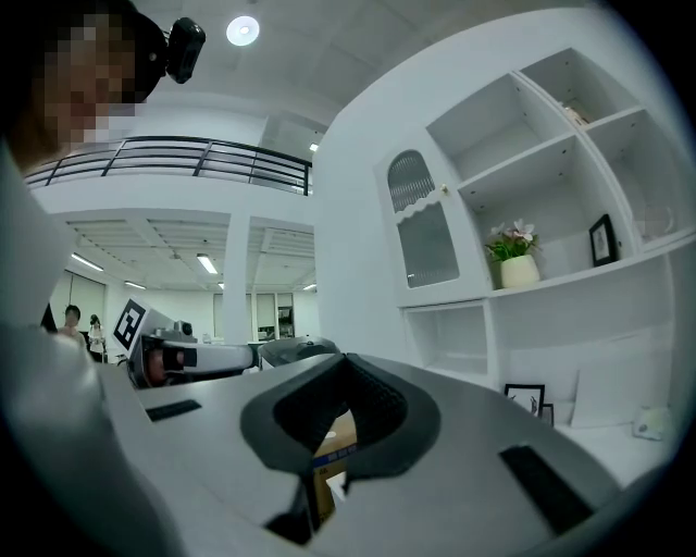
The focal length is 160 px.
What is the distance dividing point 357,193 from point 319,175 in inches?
45.13

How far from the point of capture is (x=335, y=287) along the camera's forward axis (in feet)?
4.86

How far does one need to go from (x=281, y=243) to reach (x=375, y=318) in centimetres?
213.3

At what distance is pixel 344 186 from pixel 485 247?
1328 millimetres

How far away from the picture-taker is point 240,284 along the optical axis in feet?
4.68

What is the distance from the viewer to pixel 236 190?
154.7cm

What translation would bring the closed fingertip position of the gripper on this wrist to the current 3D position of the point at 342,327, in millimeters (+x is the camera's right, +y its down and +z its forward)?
(-44, 395, 1251)

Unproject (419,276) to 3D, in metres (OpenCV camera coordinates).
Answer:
(0.230, 0.005, 0.507)

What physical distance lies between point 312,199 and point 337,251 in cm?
107.2

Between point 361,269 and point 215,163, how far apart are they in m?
2.46

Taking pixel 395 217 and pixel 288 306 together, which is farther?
pixel 288 306

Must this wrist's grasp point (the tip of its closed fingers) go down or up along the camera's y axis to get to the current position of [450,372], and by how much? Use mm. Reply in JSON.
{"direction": "down", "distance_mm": 288}

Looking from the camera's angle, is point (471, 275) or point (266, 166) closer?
point (471, 275)

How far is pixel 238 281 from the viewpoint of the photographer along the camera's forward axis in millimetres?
1418

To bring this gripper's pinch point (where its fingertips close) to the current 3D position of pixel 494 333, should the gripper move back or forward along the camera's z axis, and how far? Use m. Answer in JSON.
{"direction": "forward", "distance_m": 0.223}

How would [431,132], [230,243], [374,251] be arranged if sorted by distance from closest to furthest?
1. [431,132]
2. [374,251]
3. [230,243]

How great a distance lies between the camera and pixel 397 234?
1.906ft

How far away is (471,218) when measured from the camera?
417 mm

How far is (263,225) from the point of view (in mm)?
1846

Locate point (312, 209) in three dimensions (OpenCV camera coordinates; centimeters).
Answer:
(-46.3, -86.4, 204.9)

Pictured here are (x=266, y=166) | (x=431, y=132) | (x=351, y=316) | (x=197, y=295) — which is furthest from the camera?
(x=197, y=295)

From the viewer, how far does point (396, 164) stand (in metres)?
0.58

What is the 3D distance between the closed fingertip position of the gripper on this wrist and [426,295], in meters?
0.45

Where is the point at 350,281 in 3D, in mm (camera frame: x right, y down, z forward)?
(21, 47, 1283)

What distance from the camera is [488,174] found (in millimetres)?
327

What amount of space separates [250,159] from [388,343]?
112.08 inches
